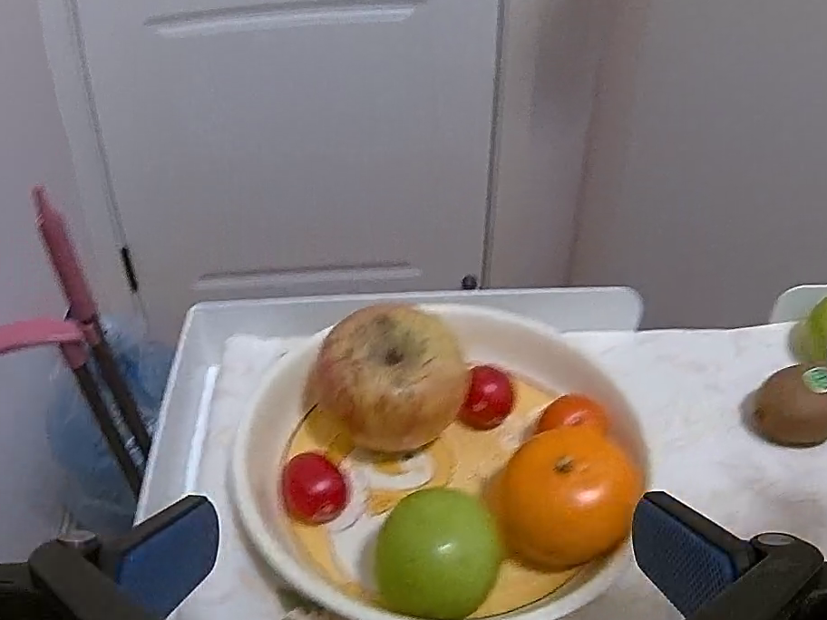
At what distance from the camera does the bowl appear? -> 38.2 cm, roughly.
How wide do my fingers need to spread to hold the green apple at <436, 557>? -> Close to 4.8 cm.
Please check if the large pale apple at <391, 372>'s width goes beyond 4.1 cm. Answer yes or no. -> Yes
